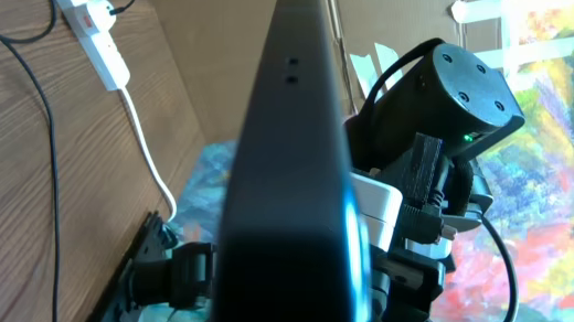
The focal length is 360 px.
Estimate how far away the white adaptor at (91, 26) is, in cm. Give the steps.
Physical span ≈ 6.5 cm
Edge pixels: (76, 35), (112, 14)
Span in the image = sqrt((112 - 76)^2 + (35 - 14)^2) = 42 px
Distance from the camera = focal length * physical span / span in the image = 360 * 6.5 / 42 = 55.7 cm
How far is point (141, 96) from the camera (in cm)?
74.6
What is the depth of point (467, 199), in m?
0.250
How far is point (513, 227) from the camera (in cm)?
119.4
